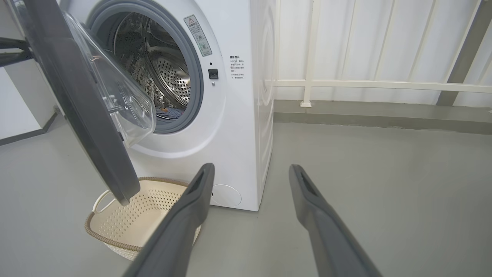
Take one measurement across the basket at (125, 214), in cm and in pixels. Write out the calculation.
Real span ≈ 21.4 cm
Endpoints: (104, 243), (153, 177)
Span in the image = √((153 - 104)² + (243 - 177)²) = 82 px
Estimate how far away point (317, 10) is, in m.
0.894
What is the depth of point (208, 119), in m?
0.472
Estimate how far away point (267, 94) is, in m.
0.587
